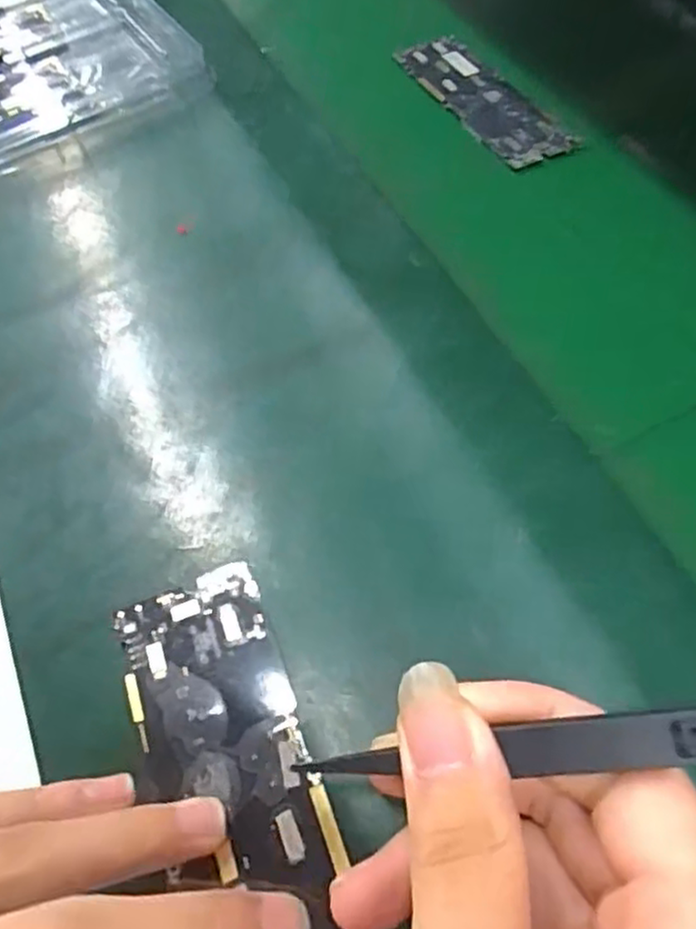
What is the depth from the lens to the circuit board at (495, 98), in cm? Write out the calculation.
Opposite edges: (418, 44), (551, 159)
Actual size across the view: about 10.3 cm
Apparent size = sqrt((551 - 418)^2 + (159 - 44)^2) = 176 px
Focal length: about 660 px
Depth = focal length * actual size / apparent size = 660 * 10.3 / 176 = 38.6 cm
